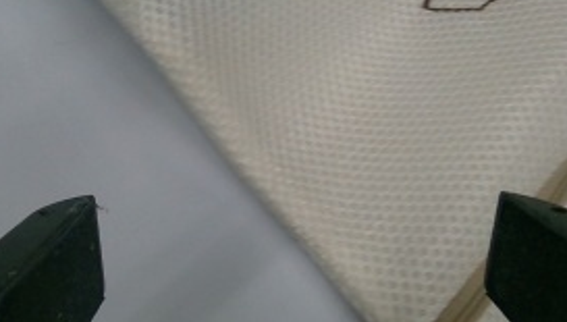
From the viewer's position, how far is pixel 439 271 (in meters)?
0.16

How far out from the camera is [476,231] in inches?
6.57

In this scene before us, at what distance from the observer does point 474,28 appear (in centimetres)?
20.2

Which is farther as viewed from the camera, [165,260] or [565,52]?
[565,52]

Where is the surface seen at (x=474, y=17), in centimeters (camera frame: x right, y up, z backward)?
(8.2, 6.1, -20.4)

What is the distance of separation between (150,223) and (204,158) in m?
0.03

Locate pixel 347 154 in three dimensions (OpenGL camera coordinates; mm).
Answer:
(24, 2, -175)

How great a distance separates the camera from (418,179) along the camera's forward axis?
17.3 cm

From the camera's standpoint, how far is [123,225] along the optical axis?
0.15m

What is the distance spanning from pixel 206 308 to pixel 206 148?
0.192 ft

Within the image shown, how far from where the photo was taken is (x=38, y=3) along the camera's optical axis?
0.595 feet

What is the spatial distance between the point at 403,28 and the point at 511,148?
0.216 ft

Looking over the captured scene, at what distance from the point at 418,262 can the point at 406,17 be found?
104 mm

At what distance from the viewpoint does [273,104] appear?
17.7 cm

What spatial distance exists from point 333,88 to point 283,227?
2.38 inches

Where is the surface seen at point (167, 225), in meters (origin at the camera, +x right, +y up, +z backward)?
(-0.042, -0.023, -0.157)

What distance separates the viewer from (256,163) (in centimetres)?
16.8

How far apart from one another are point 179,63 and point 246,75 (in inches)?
1.01

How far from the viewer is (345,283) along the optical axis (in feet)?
0.52
